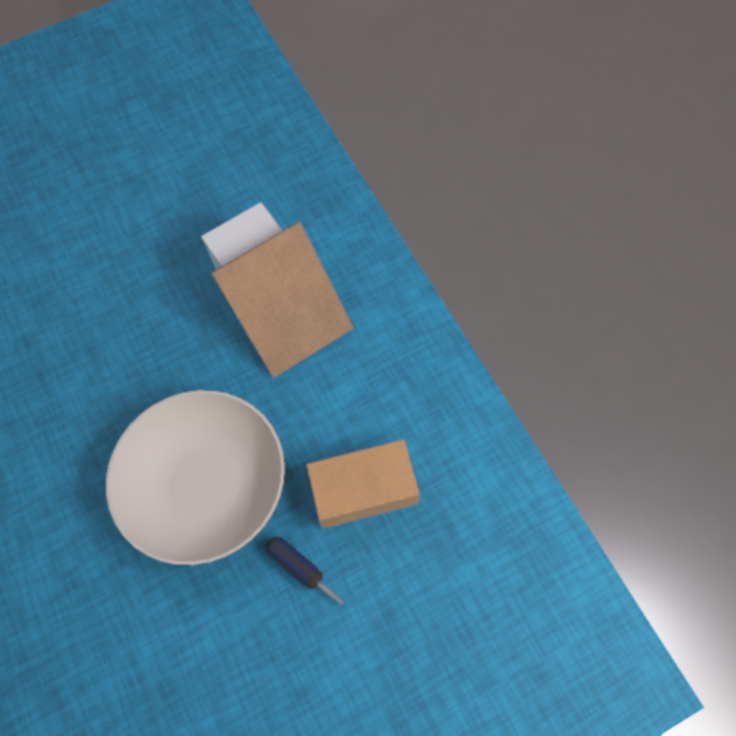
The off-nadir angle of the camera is 22 deg.
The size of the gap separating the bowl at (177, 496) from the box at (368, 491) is 2.4 centimeters.
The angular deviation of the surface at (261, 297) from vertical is 41 deg.
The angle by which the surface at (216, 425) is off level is 37 deg.
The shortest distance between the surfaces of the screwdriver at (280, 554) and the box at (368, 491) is 3.6 centimeters.
